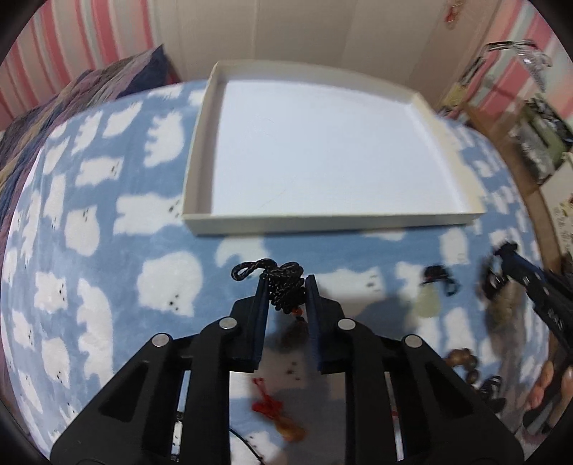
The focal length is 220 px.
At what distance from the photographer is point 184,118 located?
0.729 feet

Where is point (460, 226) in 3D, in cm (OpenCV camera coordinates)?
(22.7, -0.3, 22.2)

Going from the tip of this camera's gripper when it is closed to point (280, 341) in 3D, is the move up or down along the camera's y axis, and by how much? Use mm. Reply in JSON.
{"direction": "down", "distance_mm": 48}

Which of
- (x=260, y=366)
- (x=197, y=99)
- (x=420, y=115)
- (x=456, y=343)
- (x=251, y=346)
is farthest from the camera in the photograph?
(x=420, y=115)

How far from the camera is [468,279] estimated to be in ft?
0.631

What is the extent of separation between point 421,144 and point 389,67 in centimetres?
91.7

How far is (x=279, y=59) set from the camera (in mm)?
773

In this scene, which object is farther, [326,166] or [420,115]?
[420,115]

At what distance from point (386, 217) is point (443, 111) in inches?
46.52

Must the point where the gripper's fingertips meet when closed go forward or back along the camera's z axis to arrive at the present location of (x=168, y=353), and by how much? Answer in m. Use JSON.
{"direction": "back", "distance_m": 0.075}

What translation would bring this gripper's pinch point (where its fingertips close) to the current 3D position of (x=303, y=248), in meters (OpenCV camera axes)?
(0.014, -0.018, 0.050)

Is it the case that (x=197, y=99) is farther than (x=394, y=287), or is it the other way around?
(x=197, y=99)

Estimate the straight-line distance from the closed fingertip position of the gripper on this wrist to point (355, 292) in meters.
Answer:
0.073

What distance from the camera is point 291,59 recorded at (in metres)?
0.781

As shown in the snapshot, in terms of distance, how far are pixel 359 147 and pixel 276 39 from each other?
838mm

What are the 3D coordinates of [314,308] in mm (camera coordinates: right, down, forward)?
(12, 33, 88)

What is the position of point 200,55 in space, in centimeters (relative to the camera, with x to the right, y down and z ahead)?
(-37.1, -74.7, 68.0)

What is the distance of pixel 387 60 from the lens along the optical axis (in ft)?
2.499

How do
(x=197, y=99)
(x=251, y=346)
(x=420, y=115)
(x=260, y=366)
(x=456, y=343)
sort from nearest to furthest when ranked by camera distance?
(x=251, y=346), (x=260, y=366), (x=456, y=343), (x=197, y=99), (x=420, y=115)

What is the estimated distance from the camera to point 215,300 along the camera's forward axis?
154 millimetres

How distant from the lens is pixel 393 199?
0.216 m

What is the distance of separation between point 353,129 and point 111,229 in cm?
29.1

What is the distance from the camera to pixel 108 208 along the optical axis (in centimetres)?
16.4

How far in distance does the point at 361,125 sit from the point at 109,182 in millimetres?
308

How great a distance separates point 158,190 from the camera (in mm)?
181

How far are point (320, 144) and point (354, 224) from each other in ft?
0.346

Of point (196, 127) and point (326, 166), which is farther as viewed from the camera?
point (326, 166)
